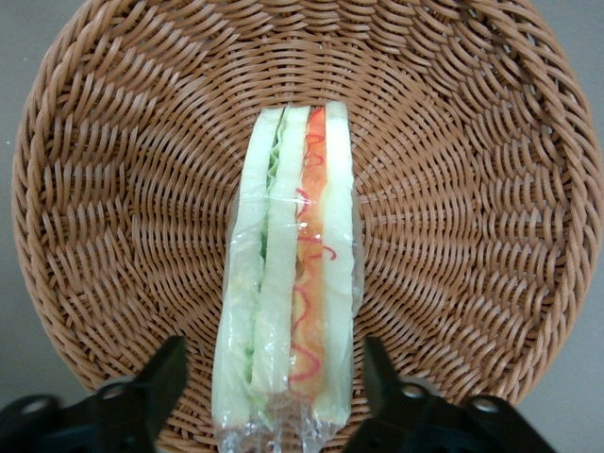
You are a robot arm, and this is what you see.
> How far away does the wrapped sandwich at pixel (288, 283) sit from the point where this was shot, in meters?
Looks like 0.14 meters.
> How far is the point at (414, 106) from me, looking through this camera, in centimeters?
Estimated at 21 centimeters.
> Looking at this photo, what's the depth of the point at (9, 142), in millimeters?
About 232 millimeters.
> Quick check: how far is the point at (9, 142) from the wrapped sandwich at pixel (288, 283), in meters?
Roughly 0.22 meters.
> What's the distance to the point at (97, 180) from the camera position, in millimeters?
Roughly 209 millimeters.
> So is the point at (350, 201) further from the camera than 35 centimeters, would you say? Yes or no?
no
